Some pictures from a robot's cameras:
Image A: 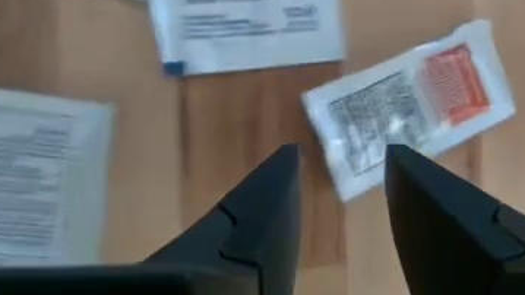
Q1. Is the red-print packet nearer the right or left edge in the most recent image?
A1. right

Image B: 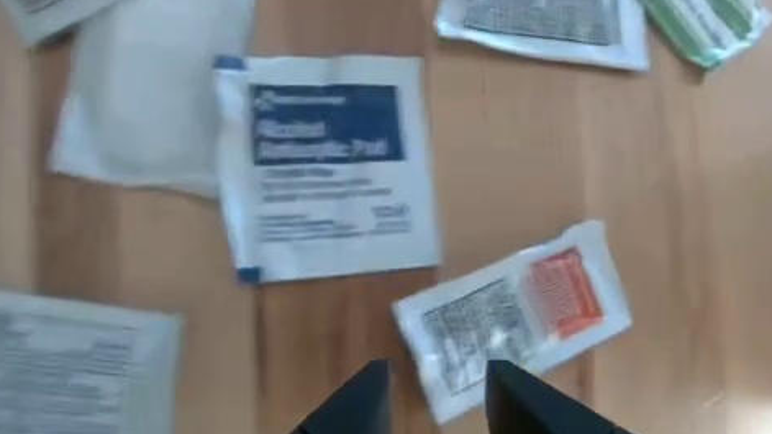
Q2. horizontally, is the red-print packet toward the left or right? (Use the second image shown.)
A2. right

